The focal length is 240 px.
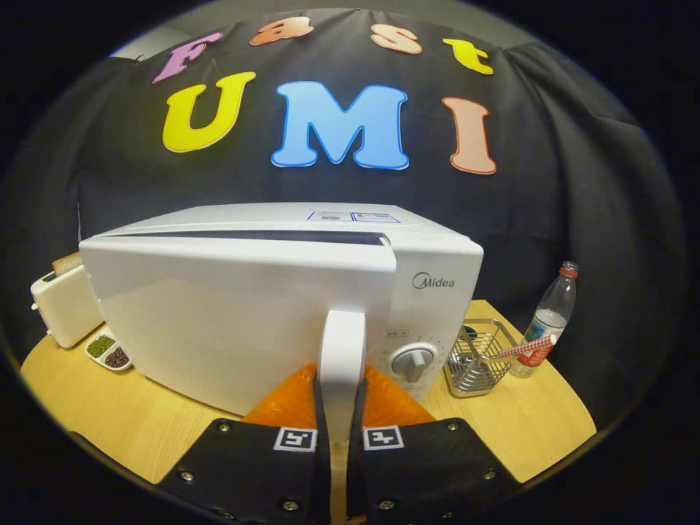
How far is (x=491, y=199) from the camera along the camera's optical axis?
0.567 m

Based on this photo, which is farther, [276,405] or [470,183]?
[470,183]

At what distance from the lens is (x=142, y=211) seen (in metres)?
0.499

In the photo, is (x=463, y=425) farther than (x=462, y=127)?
No

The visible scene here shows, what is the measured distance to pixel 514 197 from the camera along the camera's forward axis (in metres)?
0.552

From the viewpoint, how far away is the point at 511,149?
1.683ft

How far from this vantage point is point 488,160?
1.772 feet

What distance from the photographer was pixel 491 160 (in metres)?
0.540

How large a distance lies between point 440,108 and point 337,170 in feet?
1.225

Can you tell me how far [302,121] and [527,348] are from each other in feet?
2.214

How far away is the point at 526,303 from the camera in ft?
2.040

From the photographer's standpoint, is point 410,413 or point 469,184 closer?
point 410,413

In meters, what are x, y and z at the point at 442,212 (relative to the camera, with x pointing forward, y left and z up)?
(0.583, -0.242, 0.151)

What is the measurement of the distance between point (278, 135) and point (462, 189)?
0.502 meters

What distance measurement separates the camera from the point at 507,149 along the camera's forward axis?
518 mm

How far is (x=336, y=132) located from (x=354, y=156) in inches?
3.46

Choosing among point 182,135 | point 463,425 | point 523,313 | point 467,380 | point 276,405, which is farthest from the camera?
point 523,313

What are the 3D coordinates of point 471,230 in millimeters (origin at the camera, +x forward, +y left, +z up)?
(584, -329, 103)

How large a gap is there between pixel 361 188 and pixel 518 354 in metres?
0.515

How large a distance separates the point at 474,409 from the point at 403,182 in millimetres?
562

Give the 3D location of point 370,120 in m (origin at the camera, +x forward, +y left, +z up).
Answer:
(0.507, -0.057, 0.416)

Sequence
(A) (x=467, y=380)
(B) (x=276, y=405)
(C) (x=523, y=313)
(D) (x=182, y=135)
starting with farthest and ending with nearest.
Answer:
(C) (x=523, y=313), (D) (x=182, y=135), (A) (x=467, y=380), (B) (x=276, y=405)

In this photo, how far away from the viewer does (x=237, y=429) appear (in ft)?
0.193
